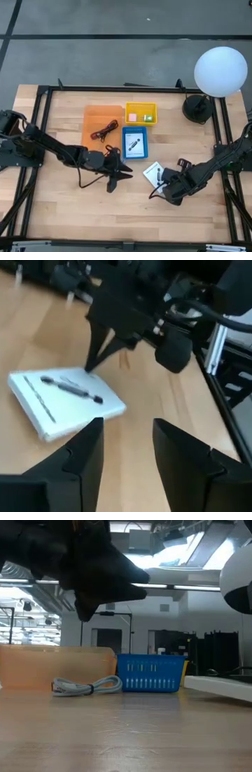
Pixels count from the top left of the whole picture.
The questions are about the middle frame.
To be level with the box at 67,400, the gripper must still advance 14 centimeters.
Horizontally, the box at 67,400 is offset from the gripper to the left.
